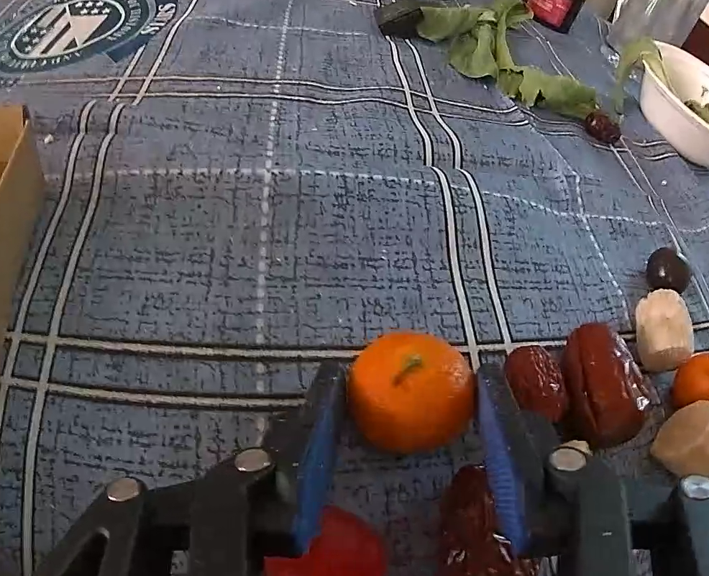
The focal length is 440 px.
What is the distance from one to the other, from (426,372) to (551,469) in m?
0.048

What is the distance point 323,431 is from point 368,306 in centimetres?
6.3

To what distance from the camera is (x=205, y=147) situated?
17.2 centimetres

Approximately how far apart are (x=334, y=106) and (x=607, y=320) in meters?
0.163

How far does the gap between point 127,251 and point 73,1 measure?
25.6 centimetres

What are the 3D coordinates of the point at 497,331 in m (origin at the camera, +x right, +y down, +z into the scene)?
(0.052, 0.016, 0.154)

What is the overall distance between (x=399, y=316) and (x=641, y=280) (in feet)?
0.442

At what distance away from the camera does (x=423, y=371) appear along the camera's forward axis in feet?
0.375

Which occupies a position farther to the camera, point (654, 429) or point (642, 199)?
point (642, 199)

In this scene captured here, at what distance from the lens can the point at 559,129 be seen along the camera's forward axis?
24.2 cm

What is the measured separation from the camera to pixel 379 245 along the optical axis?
0.163 meters

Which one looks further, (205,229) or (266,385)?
(205,229)

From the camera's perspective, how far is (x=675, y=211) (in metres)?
0.236

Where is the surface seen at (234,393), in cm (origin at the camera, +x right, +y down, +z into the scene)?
(-3.6, 3.1, 12.4)

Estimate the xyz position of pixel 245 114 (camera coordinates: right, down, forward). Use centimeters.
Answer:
(-5.2, -7.9, 19.0)

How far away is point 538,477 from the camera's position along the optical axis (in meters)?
0.072

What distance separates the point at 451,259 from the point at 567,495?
0.112 meters

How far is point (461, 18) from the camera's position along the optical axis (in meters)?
0.282

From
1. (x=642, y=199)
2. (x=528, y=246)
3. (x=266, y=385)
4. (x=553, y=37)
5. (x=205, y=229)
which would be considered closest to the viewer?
(x=266, y=385)

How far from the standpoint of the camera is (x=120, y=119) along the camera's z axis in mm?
169

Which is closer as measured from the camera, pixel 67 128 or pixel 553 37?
pixel 67 128

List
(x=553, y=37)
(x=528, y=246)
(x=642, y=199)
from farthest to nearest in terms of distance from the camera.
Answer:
(x=553, y=37)
(x=642, y=199)
(x=528, y=246)

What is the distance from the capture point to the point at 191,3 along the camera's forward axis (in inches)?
9.68
